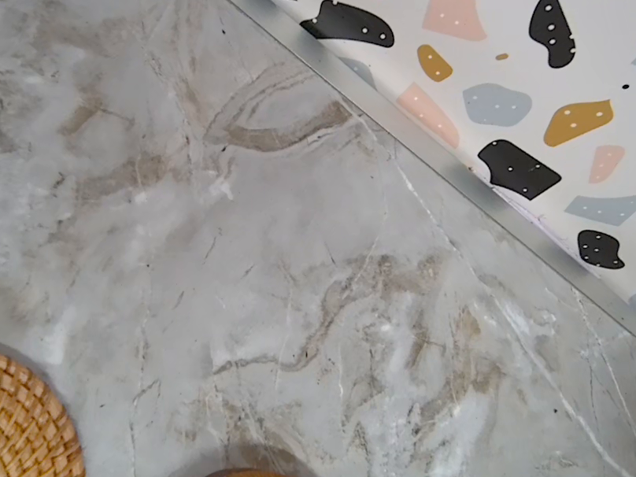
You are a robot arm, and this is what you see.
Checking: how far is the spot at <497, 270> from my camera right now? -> 35.7 cm.
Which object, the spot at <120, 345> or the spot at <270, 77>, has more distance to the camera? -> The spot at <270, 77>.
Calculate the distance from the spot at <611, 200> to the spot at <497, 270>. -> 10.0 cm.
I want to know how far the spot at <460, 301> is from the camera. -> 32.9 cm.
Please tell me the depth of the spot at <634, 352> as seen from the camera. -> 42.3 cm.
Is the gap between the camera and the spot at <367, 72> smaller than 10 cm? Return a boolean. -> False
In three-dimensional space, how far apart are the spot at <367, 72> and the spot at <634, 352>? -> 27.6 cm.
